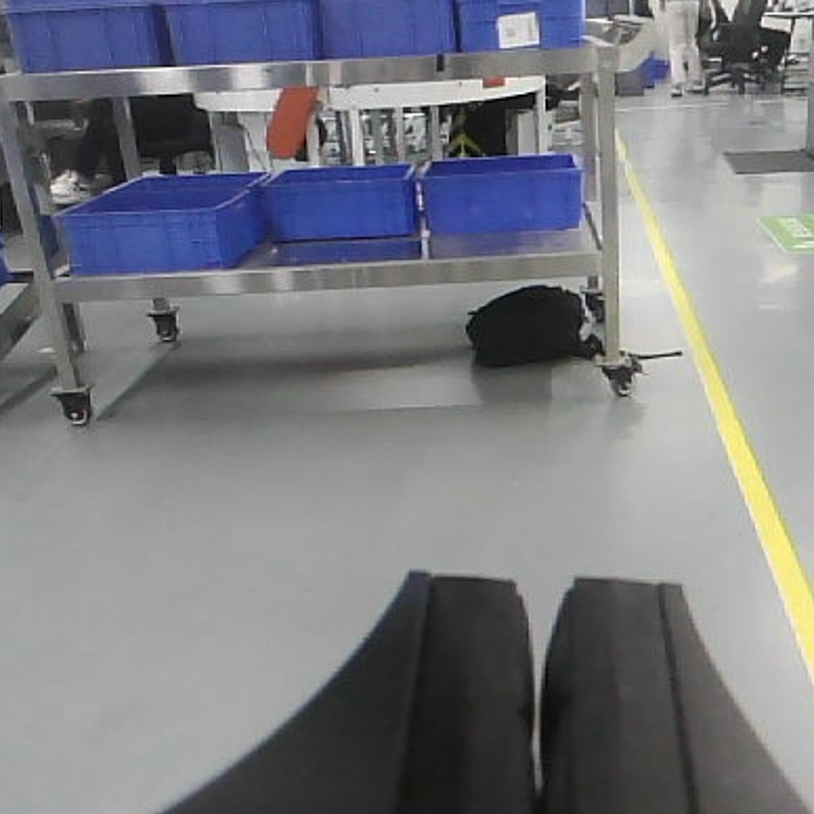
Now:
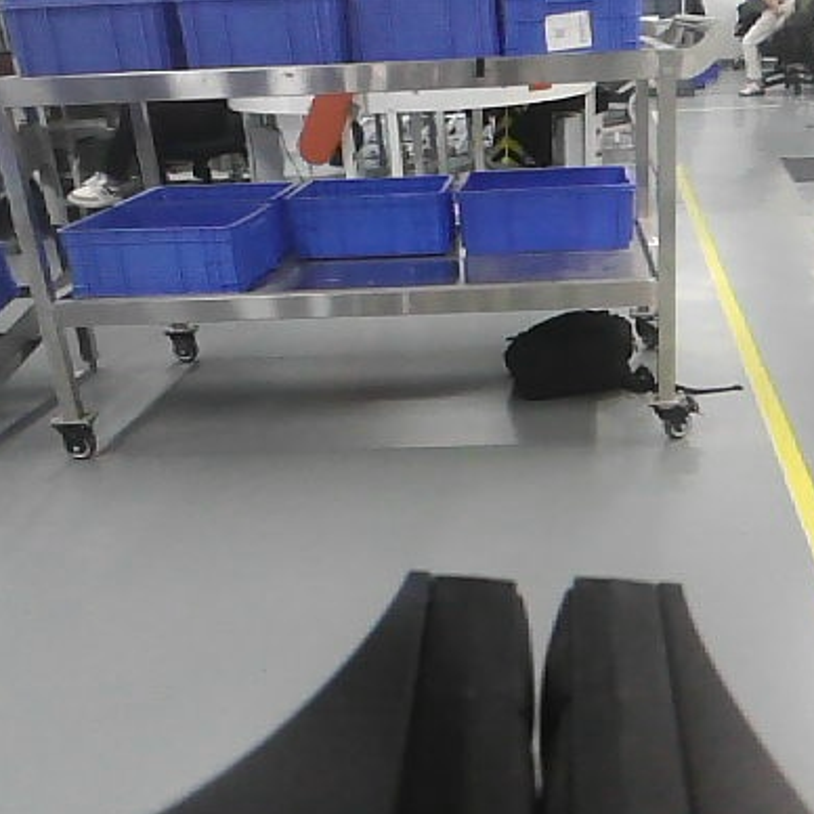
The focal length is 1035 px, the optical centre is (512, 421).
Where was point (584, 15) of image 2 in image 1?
[532, 16]
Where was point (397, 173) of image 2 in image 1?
[361, 164]
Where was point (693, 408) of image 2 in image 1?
[637, 368]
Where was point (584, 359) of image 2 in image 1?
[539, 330]
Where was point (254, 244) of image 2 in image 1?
[237, 225]
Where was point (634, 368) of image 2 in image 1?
[585, 337]
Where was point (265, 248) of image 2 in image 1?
[246, 230]
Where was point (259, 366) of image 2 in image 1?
[237, 343]
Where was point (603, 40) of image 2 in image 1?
[549, 39]
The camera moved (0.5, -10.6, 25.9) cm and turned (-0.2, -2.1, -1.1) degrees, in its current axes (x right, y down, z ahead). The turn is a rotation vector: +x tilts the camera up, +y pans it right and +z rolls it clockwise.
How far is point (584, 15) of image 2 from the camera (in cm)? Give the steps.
Same point in image 1: (532, 16)
Lens distortion: small
Without the rotation = (532, 16) rotated by (0.2, 2.1, 1.1) degrees = (578, 12)
Parallax in x = 578 − 584 = -6 px, too small to triangulate
Depth ≈ 225.2 cm
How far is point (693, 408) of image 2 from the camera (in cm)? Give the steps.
Same point in image 1: (637, 368)
Lens distortion: small
Without the rotation = (637, 368) rotated by (0.2, 2.1, 1.1) degrees = (677, 367)
Parallax in y = 367 − 408 = -41 px
Pixels from centre = 367 − 421 = -54 px
Depth = (focal length × move down − pixels from centre × move ahead) ÷ parallax = (1035 × (-10.6) − (-54) × 25.9) ÷ (-41) = (-10971 − (-1398.6)) ÷ (-41) = -9572.4 ÷ (-41) = 233.5 cm
